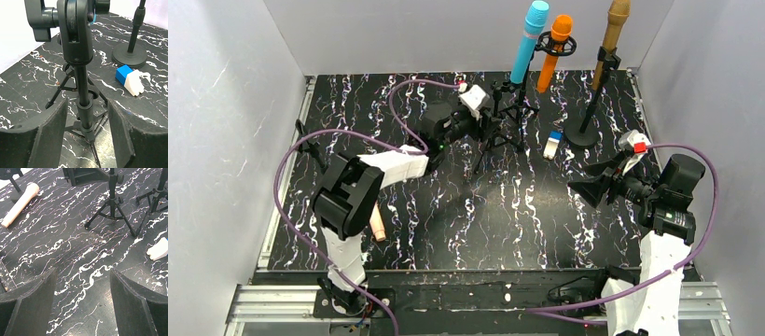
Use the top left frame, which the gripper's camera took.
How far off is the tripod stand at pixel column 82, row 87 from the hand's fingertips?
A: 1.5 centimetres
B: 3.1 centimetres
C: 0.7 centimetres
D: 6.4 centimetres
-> B
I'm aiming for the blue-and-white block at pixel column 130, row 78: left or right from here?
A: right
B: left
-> A
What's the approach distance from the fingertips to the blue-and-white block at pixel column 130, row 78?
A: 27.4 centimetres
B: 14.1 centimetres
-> B
